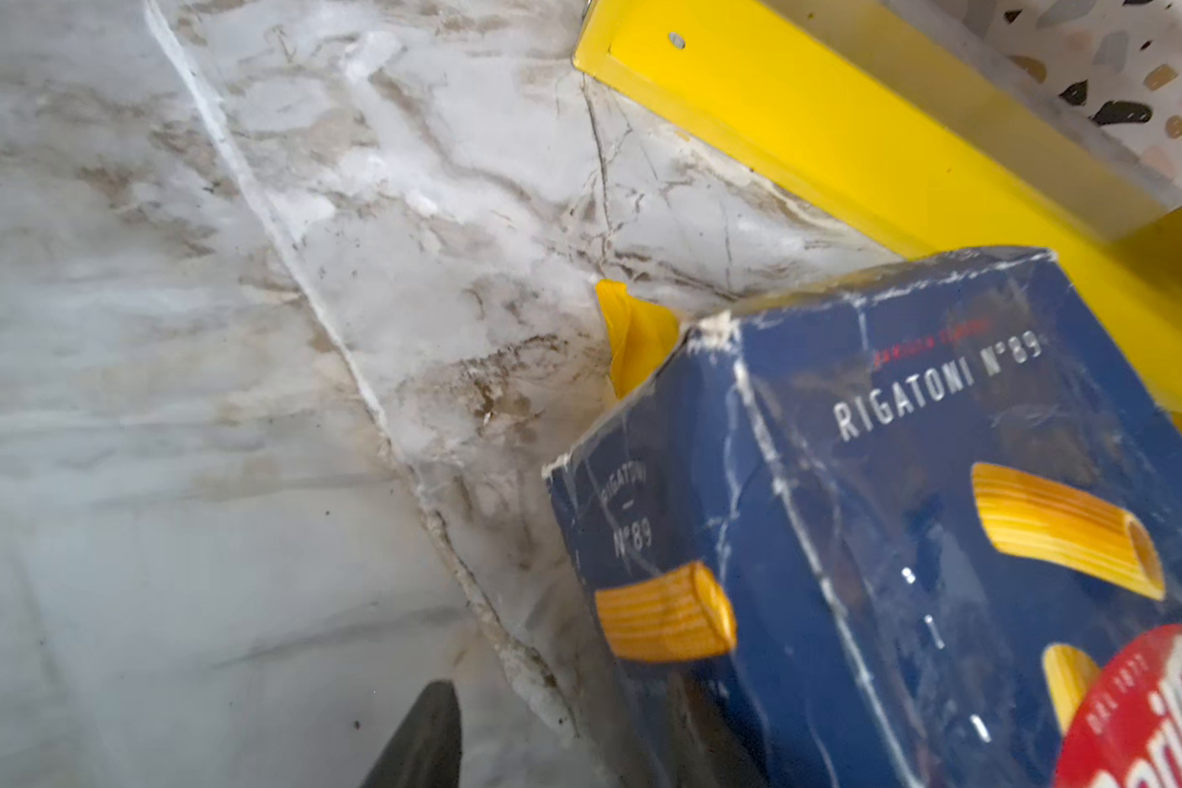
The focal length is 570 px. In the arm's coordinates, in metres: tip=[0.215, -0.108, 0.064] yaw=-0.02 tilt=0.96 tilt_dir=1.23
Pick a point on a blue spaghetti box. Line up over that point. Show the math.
Blue spaghetti box: pixel (894, 517)
Where the gripper would land: (465, 708)
Gap right in the image ~ 0.047 m
Gap up in the image ~ 0.030 m
Image right, in the arm's axes = (cos(yaw), sin(yaw)) = (cos(-0.02), sin(-0.02)) = (1.000, -0.020)
Image up, in the arm's axes = (-sin(yaw), cos(yaw)) = (0.020, 1.000)
Move = gap right * image right + gap up * image up = 0.047 * (1.000, -0.020) + 0.030 * (0.020, 1.000) = (0.048, 0.029) m
New position = tip + move = (0.215, -0.108) + (0.048, 0.029) = (0.263, -0.079) m
Distance to move = sqrt(0.048**2 + 0.029**2) = 0.056 m
Lined up before moving (within 0.02 m)? 0.056 >= 0.02, so no
